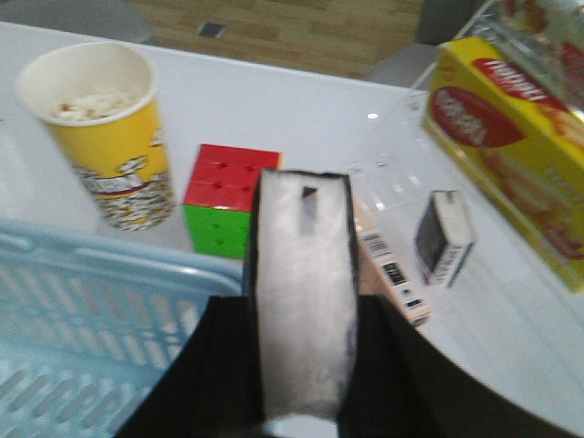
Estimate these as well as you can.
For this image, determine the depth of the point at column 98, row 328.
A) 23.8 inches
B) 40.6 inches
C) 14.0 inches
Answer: C
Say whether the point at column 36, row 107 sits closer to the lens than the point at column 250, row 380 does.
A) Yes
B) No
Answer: B
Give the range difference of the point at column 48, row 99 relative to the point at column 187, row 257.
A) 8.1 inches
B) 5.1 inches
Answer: B
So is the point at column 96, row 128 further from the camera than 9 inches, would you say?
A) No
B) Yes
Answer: B
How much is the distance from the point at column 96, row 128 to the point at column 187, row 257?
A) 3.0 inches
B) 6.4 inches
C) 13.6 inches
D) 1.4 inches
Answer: B
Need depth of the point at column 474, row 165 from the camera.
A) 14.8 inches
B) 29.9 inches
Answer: A
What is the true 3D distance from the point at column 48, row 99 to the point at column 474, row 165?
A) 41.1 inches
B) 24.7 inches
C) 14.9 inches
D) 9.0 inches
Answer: C
